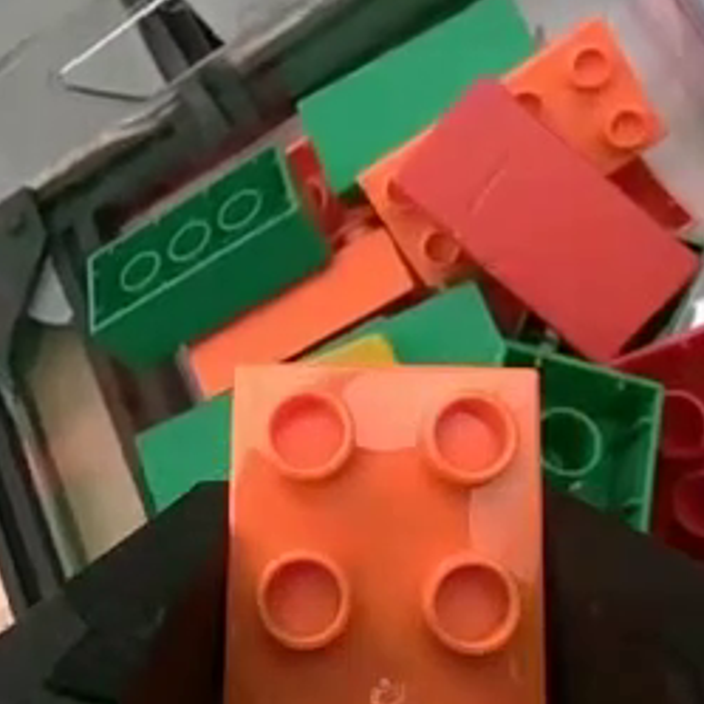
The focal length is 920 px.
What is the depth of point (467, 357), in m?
0.20
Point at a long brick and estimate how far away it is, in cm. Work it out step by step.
Location: (385, 623)
Edges: (227, 619), (544, 619)
Span in pixels = 544 − 227 = 317 px
Real span ≈ 3.1 cm
Distance from the camera = focal length × real span / span in pixels = 920 × 3.1 / 317 = 9.0 cm
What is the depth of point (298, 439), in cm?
9.6
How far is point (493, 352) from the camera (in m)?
0.20
